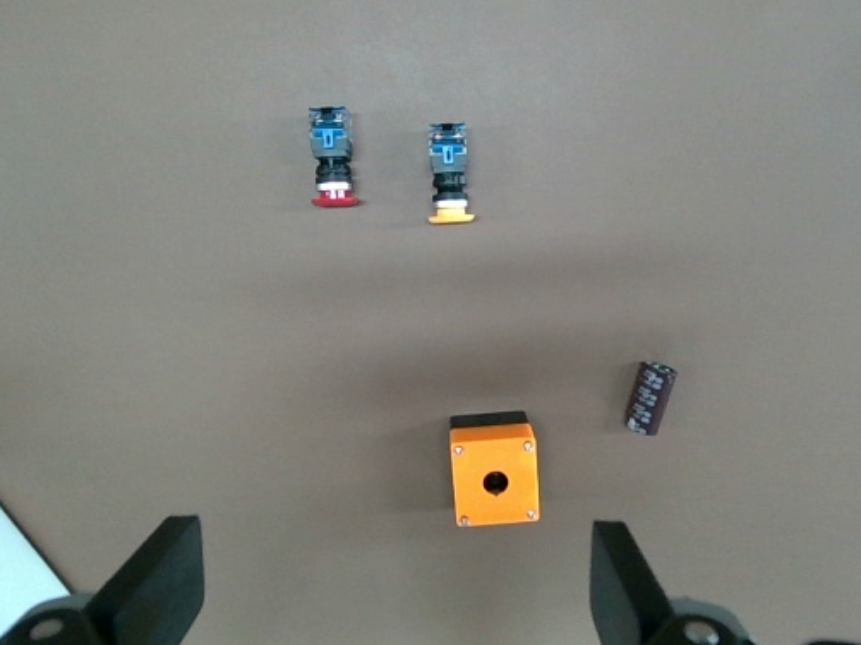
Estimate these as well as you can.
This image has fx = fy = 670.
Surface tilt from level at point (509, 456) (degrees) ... 3 degrees
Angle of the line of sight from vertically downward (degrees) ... 14 degrees
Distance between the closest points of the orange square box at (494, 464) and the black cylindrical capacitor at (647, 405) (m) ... 0.091 m
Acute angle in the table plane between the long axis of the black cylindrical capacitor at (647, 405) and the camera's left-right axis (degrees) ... 75 degrees
